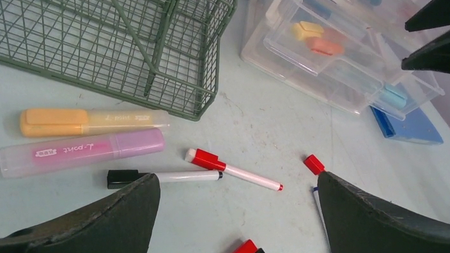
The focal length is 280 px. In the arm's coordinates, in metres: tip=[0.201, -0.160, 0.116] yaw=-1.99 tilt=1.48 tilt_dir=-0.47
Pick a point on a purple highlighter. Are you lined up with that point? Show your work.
Purple highlighter: pixel (44, 157)
Going straight down, the gripper lands at: (177, 233)
Gap right in the picture ≈ -0.110 m
Gap up in the picture ≈ 0.038 m
Picture right, in the arm's axes = (cos(yaw), sin(yaw)) = (cos(-1.99), sin(-1.99)) = (-0.407, -0.913)
Picture up, in the arm's axes = (-sin(yaw), cos(yaw)) = (0.913, -0.407)
Move = gap right × picture right + gap up × picture up = -0.110 × (-0.407, -0.913) + 0.038 × (0.913, -0.407) = (0.079, 0.085) m
New position = tip + move = (0.201, -0.160) + (0.079, 0.085) = (0.280, -0.075) m
Distance to move = √(0.079² + 0.085²) = 0.116 m
Lined up (within 0.02 m)? 0.116 ≥ 0.02, so no
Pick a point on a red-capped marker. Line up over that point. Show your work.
Red-capped marker: pixel (198, 157)
Going straight down, the gripper lands at: (177, 233)
Gap right in the picture ≈ 0.009 m
Gap up in the picture ≈ 0.072 m
Picture right, in the arm's axes = (cos(yaw), sin(yaw)) = (cos(-1.99), sin(-1.99)) = (-0.407, -0.913)
Picture up, in the arm's axes = (-sin(yaw), cos(yaw)) = (0.913, -0.407)
Move = gap right × picture right + gap up × picture up = 0.009 × (-0.407, -0.913) + 0.072 × (0.913, -0.407) = (0.062, -0.038) m
New position = tip + move = (0.201, -0.160) + (0.062, -0.038) = (0.263, -0.198) m
Distance to move = √(0.062² + (-0.038)²) = 0.073 m
Lined up before moving (within 0.02 m)? 0.073 ≥ 0.02, so no
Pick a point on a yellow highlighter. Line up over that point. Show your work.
Yellow highlighter: pixel (44, 122)
Going straight down, the gripper lands at: (177, 233)
Gap right in the picture ≈ -0.119 m
Gap up in the picture ≈ 0.065 m
Picture right, in the arm's axes = (cos(yaw), sin(yaw)) = (cos(-1.99), sin(-1.99)) = (-0.407, -0.913)
Picture up, in the arm's axes = (-sin(yaw), cos(yaw)) = (0.913, -0.407)
Move = gap right × picture right + gap up × picture up = -0.119 × (-0.407, -0.913) + 0.065 × (0.913, -0.407) = (0.108, 0.082) m
New position = tip + move = (0.201, -0.160) + (0.108, 0.082) = (0.309, -0.078) m
Distance to move = √(0.108² + 0.082²) = 0.136 m
Lined up before moving (within 0.02 m)? 0.136 ≥ 0.02, so no
